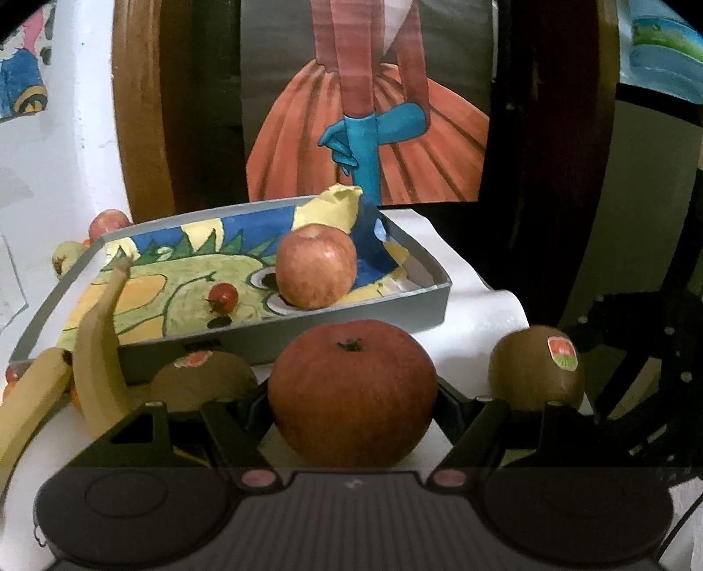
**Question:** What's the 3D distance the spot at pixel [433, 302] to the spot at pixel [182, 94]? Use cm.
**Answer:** Roughly 55.2 centimetres in a straight line.

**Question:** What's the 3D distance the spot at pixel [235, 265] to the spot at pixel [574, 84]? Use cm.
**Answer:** Roughly 82.3 centimetres in a straight line.

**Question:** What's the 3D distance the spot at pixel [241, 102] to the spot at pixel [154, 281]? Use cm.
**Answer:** Roughly 46.2 centimetres in a straight line.

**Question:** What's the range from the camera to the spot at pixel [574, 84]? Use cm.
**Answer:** Maybe 50.1 centimetres.

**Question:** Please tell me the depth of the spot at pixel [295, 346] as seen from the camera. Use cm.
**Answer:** Approximately 12.6 centimetres.

